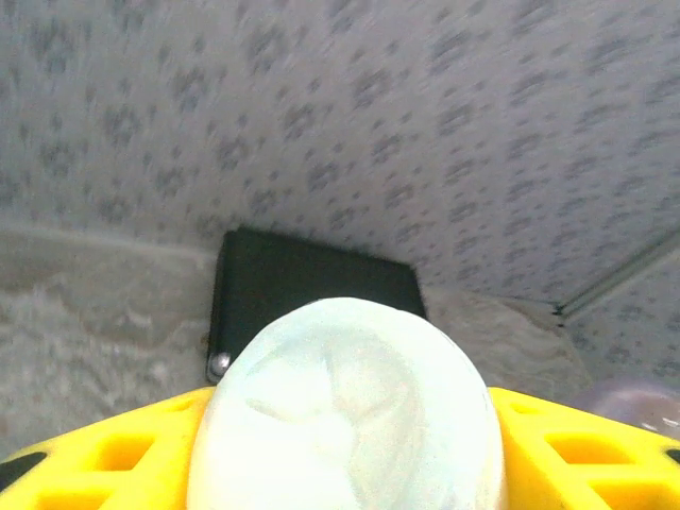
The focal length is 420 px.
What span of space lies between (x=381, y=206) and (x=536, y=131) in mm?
221

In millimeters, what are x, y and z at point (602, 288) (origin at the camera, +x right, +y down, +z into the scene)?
(533, 68, 854)

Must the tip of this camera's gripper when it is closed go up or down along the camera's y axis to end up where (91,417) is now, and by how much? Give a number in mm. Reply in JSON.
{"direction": "down", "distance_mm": 123}

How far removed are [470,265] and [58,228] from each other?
628 millimetres

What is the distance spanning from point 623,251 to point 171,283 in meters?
0.804

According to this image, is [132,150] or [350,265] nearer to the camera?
[132,150]

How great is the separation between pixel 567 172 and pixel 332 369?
2.071 ft

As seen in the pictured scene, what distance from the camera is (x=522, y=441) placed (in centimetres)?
6.7

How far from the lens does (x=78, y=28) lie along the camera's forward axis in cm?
35.8

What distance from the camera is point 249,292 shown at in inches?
19.48

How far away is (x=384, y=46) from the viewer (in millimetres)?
413

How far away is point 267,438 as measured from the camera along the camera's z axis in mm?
69

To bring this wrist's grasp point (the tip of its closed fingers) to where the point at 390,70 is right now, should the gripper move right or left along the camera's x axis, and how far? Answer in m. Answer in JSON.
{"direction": "right", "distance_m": 0.046}

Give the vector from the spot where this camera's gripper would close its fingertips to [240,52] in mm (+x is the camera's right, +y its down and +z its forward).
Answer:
(-101, -229, 303)

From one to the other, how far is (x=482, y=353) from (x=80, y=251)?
61.5cm

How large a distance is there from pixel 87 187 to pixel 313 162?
269 mm

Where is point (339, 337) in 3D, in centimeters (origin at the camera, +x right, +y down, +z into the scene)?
(-0.1, 1.5, 7.7)

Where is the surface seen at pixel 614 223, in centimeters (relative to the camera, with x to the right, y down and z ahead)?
(47.0, -5.6, 72.0)

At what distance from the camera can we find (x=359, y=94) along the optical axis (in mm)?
450

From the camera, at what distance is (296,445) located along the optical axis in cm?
6.8

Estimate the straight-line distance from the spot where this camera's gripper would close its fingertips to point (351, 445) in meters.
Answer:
0.027

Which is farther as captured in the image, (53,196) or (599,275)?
(599,275)

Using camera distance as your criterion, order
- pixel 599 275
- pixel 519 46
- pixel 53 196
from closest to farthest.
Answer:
pixel 519 46 < pixel 53 196 < pixel 599 275

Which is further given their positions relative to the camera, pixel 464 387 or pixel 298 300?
pixel 298 300

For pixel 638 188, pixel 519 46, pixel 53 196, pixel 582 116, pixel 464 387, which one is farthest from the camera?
pixel 638 188

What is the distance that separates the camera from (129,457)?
72 mm

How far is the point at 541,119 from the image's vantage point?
51.4 centimetres
